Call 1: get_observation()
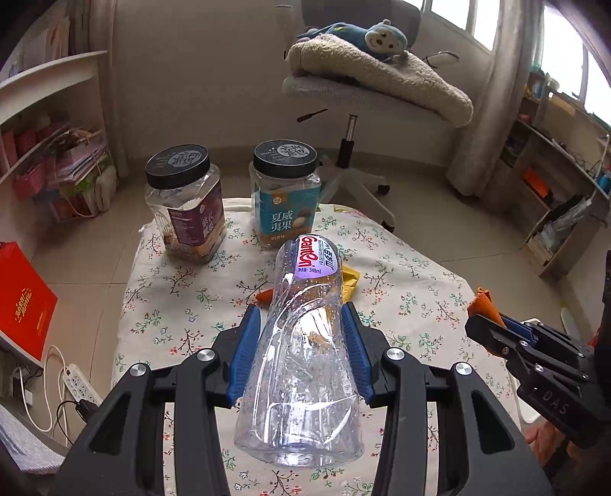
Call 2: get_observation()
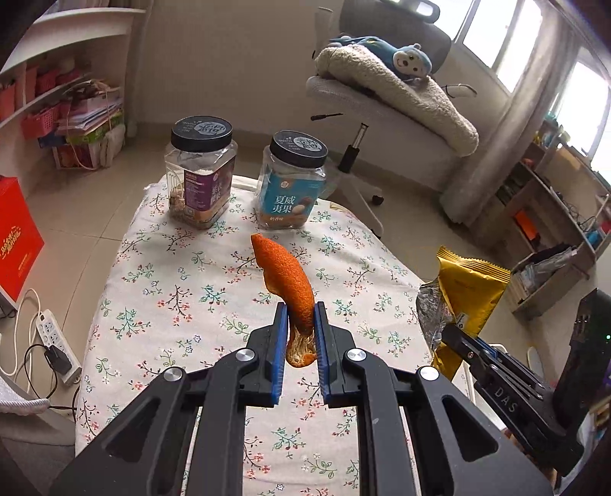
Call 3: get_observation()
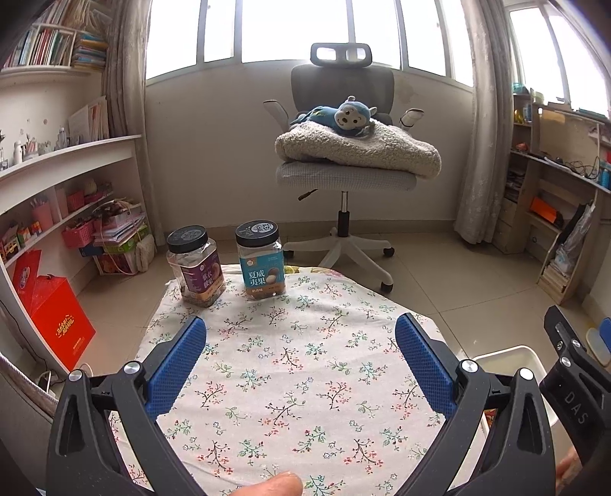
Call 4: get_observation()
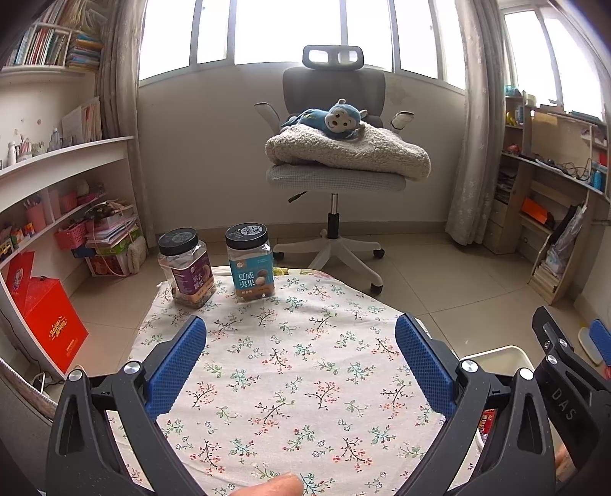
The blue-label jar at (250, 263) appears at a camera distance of 48.7 centimetres.
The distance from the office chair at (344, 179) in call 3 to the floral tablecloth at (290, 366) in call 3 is 54.5 centimetres.
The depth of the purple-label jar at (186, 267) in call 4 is 45.1 centimetres.
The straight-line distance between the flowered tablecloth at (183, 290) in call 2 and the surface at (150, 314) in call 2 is 6.1 centimetres.
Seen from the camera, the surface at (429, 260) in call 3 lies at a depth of 115.3 centimetres.
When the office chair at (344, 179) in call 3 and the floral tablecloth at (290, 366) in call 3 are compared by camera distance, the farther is the office chair.
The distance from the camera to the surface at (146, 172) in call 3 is 107.1 centimetres.
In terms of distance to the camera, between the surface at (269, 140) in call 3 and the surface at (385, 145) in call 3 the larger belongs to the surface at (269, 140) in call 3.
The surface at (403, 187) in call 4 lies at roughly 71.8 centimetres from the camera.
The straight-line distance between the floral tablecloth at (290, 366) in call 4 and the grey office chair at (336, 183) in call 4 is 53.9 centimetres.
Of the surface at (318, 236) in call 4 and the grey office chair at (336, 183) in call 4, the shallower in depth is the grey office chair at (336, 183) in call 4.
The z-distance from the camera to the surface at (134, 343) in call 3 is 67.9 centimetres.
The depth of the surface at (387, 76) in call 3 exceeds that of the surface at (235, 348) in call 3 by 44.5 centimetres.
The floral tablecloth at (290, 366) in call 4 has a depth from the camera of 37.7 centimetres.
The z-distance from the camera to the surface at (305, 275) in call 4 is 62.0 centimetres.
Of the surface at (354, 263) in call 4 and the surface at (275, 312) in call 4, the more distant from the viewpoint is the surface at (354, 263) in call 4.
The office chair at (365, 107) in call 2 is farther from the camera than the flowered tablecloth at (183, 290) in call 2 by 21.1 centimetres.
